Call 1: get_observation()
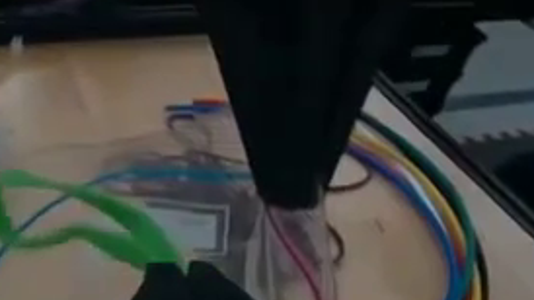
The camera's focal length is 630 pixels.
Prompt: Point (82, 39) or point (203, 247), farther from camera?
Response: Point (82, 39).

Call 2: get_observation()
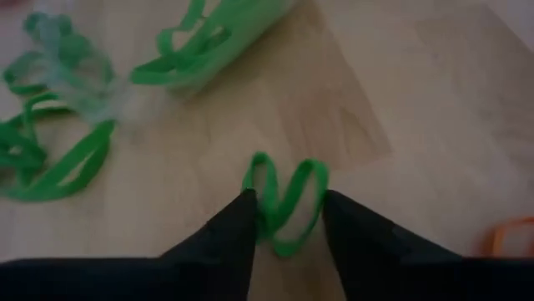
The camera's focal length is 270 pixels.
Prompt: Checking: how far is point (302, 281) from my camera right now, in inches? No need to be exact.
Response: 4 inches.

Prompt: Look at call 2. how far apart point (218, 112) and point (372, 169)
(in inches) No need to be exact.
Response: 3 inches.

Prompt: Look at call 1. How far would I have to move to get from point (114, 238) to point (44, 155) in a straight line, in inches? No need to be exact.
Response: 3 inches.

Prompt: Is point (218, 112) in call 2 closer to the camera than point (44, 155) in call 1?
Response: Yes.

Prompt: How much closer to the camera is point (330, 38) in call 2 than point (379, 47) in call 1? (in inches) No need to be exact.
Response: 1 inch.

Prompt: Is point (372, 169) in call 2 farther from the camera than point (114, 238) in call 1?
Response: No.

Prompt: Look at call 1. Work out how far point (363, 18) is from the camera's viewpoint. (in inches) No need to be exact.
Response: 6 inches.

